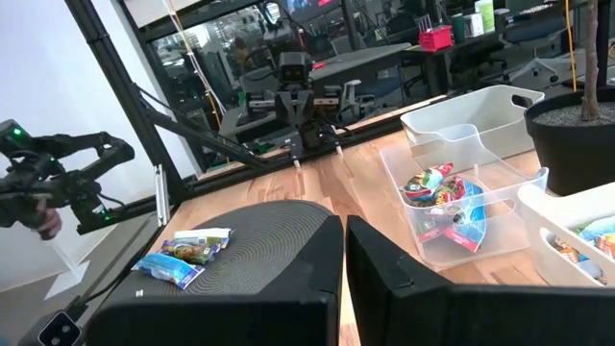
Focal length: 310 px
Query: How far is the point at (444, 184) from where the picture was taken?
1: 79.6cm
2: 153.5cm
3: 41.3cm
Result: 3
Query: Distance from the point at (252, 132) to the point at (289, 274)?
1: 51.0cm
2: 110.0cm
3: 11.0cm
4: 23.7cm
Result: 2
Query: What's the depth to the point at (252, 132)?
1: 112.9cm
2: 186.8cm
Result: 1
